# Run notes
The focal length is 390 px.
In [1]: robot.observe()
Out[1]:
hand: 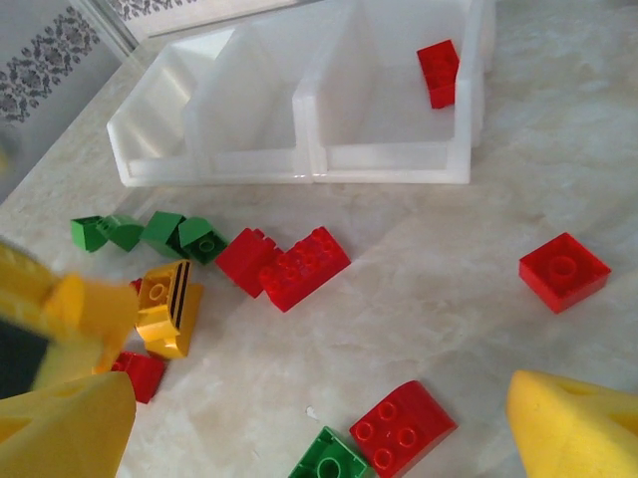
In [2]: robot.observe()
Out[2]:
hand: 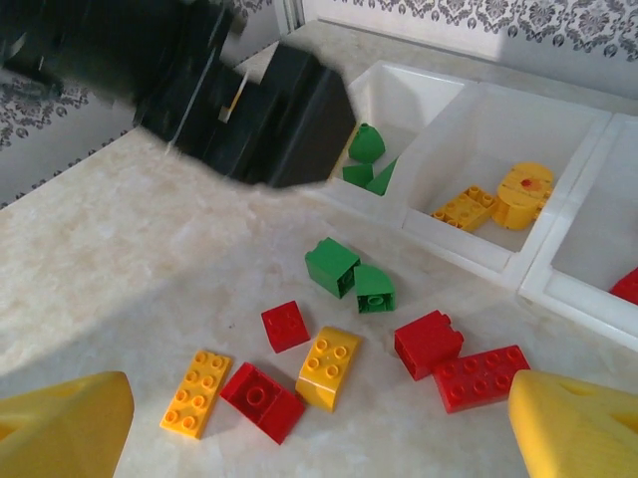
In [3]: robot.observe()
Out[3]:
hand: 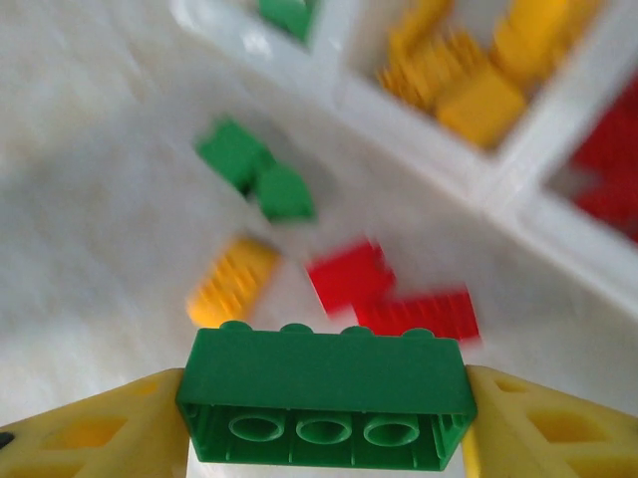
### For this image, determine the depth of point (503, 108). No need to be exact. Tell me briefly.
Roughly 22cm.

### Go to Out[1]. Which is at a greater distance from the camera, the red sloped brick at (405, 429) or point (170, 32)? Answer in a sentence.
Point (170, 32), it's more distant.

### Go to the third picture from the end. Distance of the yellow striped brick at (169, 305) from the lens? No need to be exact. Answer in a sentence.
Its depth is about 29cm.

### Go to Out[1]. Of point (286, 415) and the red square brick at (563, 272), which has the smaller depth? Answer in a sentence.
The red square brick at (563, 272) is nearer the lens.

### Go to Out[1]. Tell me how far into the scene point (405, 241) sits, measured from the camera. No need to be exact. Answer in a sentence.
That's 29cm.

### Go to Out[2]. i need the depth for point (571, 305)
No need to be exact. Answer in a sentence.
It's roughly 28cm from the lens.

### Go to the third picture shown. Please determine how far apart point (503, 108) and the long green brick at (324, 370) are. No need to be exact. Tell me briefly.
About 20cm apart.

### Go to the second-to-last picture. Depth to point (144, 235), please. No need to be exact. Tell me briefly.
About 44cm from the camera.

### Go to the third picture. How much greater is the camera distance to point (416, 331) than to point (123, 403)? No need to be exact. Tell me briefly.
3cm farther.

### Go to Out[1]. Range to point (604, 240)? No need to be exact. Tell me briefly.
Somewhere near 23cm.

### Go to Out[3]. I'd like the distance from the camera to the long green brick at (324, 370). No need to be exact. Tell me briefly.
9cm.

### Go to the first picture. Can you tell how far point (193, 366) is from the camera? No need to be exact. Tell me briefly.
Looks like 30cm.

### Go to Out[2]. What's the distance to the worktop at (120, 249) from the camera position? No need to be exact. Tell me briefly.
Somewhere near 43cm.

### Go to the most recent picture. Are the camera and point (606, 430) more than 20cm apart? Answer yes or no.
no

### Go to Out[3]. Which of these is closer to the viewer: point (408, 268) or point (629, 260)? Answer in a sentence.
Point (629, 260) is closer to the camera.

